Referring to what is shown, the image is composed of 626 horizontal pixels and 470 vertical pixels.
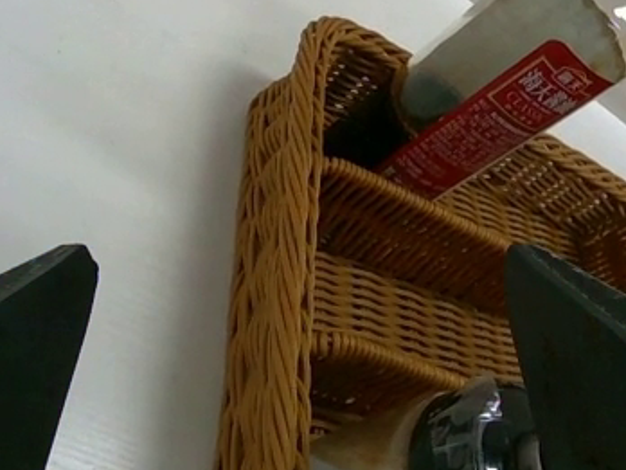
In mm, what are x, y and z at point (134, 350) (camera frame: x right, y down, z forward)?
(-71, 45, 283)

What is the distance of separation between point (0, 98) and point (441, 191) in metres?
0.205

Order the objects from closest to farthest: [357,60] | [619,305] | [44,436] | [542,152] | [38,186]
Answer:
[619,305], [44,436], [38,186], [357,60], [542,152]

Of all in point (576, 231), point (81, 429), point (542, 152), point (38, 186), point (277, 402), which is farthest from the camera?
point (576, 231)

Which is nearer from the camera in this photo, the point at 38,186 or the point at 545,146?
the point at 38,186

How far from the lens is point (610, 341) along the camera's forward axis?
96 millimetres

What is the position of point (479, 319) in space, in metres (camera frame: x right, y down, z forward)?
(0.094, 0.047, 0.400)

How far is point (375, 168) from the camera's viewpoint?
33.2 centimetres

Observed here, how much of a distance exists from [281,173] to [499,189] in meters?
0.211

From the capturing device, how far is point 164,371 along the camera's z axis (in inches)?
11.29

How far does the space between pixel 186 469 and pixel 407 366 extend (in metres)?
0.093

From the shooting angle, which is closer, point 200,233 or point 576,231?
point 200,233

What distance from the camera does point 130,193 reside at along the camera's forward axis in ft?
1.035

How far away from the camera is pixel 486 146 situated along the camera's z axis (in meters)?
0.306

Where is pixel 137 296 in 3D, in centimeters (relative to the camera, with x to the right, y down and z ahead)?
(-7.3, 2.5, 29.5)

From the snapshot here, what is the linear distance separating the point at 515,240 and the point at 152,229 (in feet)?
0.836

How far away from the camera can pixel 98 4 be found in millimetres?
356

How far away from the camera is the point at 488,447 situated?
19.5 cm

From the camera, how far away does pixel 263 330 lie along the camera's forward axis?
271mm

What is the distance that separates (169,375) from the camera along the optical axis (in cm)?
28.7

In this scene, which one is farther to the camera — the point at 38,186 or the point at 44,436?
the point at 38,186

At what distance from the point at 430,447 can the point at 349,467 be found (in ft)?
0.140
